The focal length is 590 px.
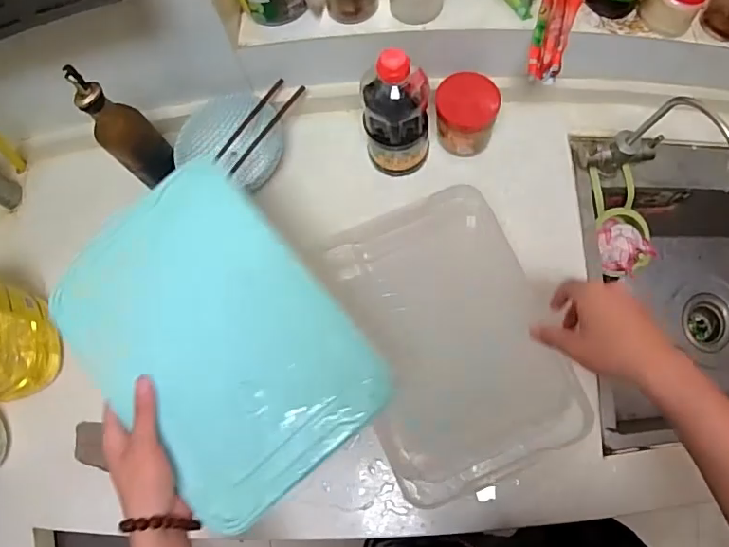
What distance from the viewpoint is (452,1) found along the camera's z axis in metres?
0.68

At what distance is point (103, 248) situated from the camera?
502 millimetres

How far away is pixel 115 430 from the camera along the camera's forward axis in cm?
46.2

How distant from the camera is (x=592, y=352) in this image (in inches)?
18.93

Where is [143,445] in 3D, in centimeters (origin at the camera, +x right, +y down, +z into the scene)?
(-18.8, 13.7, 44.7)

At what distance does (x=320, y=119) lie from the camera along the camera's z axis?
0.83m

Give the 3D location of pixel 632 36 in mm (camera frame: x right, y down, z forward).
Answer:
(329, -315, 649)

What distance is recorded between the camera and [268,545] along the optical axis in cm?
136.5

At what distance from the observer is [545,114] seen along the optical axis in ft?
2.56

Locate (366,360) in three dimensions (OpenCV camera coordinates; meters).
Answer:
(0.002, 0.071, 0.476)

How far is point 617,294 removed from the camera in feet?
1.58

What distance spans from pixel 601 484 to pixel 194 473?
0.50 meters

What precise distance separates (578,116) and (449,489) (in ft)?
1.78

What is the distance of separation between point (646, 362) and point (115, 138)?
627mm

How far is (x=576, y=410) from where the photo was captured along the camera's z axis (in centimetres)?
56.8
